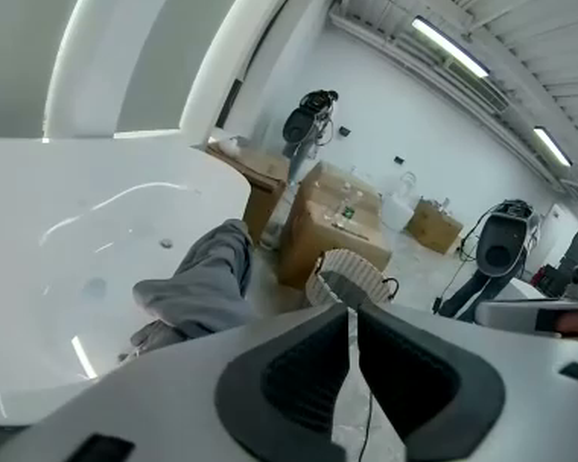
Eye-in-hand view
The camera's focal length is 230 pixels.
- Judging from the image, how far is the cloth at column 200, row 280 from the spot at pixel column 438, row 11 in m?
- The straight-line distance between the cloth at column 200, row 280 and the spot at pixel column 438, row 11 is 3.01 meters.
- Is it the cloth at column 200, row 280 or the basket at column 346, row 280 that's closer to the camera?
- Measured from the camera, the closer of the cloth at column 200, row 280 and the basket at column 346, row 280 is the cloth.
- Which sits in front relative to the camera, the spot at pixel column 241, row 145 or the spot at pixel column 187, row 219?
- Of the spot at pixel column 241, row 145 and the spot at pixel column 187, row 219, nearest the camera position is the spot at pixel column 187, row 219.
